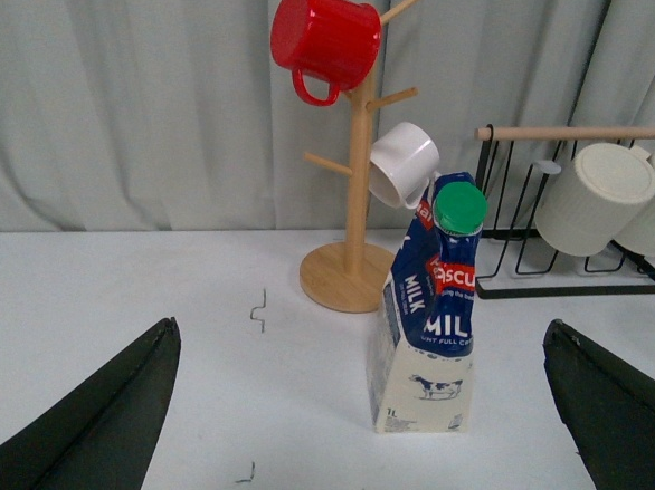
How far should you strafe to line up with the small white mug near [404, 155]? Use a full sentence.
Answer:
The off-center distance of the small white mug near [404, 155] from the gripper centerline is 3.3in to the right.
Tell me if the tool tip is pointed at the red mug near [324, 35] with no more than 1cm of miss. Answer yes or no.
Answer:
no
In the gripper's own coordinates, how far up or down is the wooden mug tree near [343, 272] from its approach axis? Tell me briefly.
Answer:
The gripper should go 9.2in down.
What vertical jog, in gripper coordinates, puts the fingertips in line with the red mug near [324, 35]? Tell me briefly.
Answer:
Move the gripper 1.1in up.
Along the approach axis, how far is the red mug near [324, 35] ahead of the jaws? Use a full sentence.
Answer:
Along where the gripper points, the separation between its tips and the red mug near [324, 35] is 11.3in.
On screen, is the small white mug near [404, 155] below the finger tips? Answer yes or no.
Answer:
No.
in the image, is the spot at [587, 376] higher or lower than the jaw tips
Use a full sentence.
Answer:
The spot at [587, 376] is lower in the image.
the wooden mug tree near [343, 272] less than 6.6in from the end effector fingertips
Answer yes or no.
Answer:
no
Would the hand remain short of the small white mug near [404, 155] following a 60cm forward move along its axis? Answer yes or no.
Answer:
no
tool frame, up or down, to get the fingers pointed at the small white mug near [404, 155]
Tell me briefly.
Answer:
Go down.
